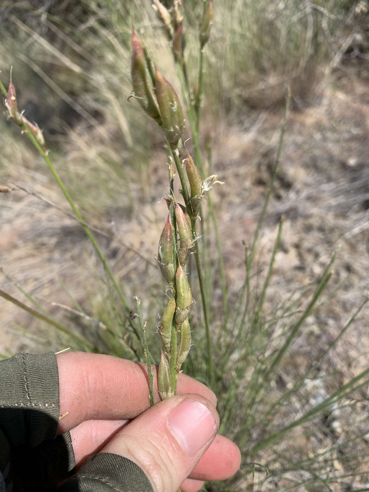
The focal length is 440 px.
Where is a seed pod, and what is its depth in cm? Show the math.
Position in the image: (142, 80)
Edges: (132, 28), (159, 124)
Span in pixels = sqrt((159 - 132)^2 + (124 - 28)^2) = 100 px
True span ≈ 2.6 cm
Depth = focal length * true span / span in pixels = 440 * 2.6 / 100 = 11.4 cm
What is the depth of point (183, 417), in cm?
18.1
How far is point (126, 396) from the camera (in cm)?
20.4
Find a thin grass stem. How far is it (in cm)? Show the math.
Position in the image: (145, 351)
Edges: (136, 295), (152, 406)
Span in pixels = sqrt((152 - 136)^2 + (406 - 295)^2) = 112 px
True span ≈ 3.7 cm
Depth = focal length * true span / span in pixels = 440 * 3.7 / 112 = 14.5 cm
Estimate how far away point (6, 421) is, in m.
0.17
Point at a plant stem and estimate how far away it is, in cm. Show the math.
Position in the image: (175, 287)
Edges: (169, 145), (175, 393)
Span in pixels = sqrt((175 - 169)^2 + (393 - 145)^2) = 248 px
True span ≈ 8.5 cm
Depth = focal length * true span / span in pixels = 440 * 8.5 / 248 = 15.1 cm
